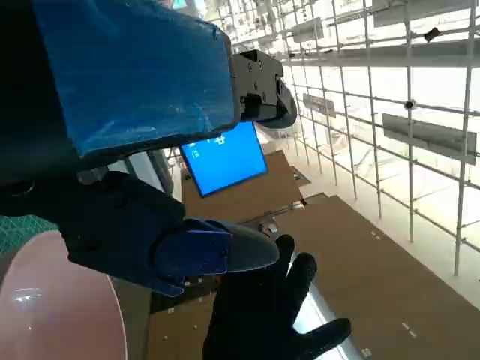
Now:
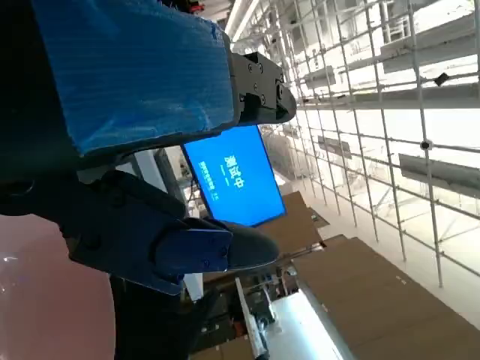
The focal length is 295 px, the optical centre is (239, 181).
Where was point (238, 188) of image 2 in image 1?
[219, 145]
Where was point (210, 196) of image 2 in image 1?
[190, 154]
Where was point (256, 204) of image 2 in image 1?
[237, 162]
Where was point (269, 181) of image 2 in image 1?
[252, 141]
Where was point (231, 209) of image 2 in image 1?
[212, 168]
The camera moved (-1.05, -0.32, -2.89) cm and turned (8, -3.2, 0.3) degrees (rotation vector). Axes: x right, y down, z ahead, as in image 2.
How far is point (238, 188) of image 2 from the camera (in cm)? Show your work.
In image 1: (219, 145)
Lens distortion: small
Without the rotation = (219, 145) rotated by (-8, 3.2, -0.3) degrees = (236, 186)
Disparity in x = 236 - 238 = -2 px, too small to triangulate
Depth: about 132.2 cm
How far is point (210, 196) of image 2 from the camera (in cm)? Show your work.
In image 1: (190, 154)
Lens distortion: small
Without the rotation = (190, 154) rotated by (-8, 3.2, -0.3) degrees = (207, 196)
Disparity in x = 207 - 210 = -3 px, too small to triangulate
Depth: about 129.8 cm
